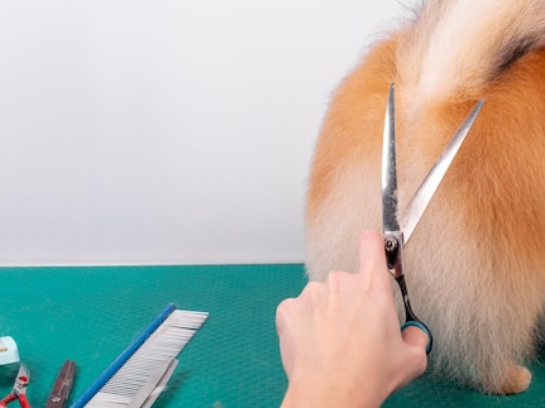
Query: In this picture, how far from the camera is the grooming scissors at (416, 202)? In centimetres, please.
Result: approximately 74.5 cm
Query: How far does the camera sit from the orange pomeranian dog? In centimetres, please.
Result: approximately 81.6 cm
